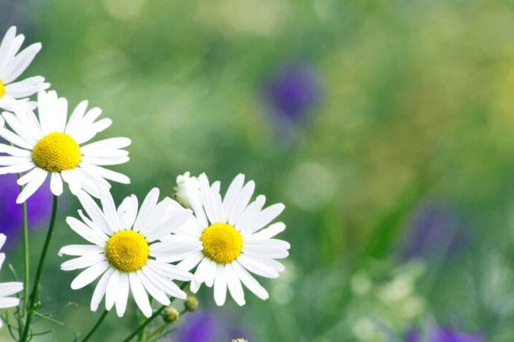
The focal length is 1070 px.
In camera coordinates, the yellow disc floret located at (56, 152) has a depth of 28.8 cm.
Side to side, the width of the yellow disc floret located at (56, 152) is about 1.3 cm.
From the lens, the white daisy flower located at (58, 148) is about 28.9 cm away.
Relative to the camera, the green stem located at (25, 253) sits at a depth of 28.2 cm.
